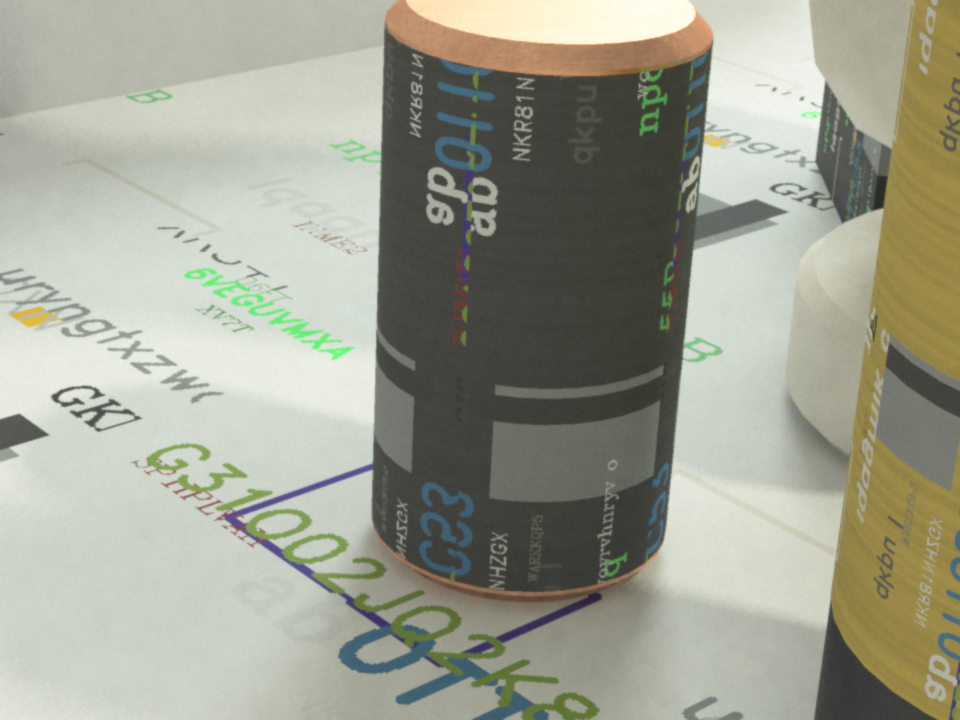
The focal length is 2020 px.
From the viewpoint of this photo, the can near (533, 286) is 39.5 cm away.
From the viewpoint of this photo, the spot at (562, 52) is 37.8 cm away.
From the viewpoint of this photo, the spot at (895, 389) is 32.2 cm away.
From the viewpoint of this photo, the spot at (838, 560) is 35.3 cm away.
